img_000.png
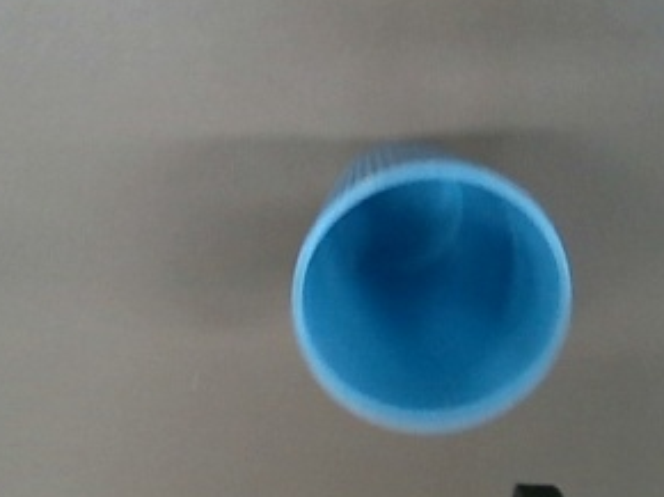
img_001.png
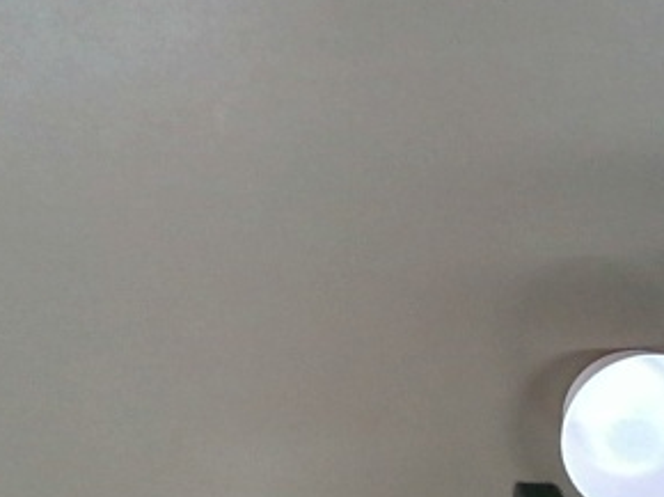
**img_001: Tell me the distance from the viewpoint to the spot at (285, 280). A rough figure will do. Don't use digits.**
six hundred thirty-eight millimetres

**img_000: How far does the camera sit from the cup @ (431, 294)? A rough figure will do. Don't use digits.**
three hundred sixty-five millimetres

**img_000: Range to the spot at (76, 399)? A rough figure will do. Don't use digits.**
three hundred eighty-two millimetres

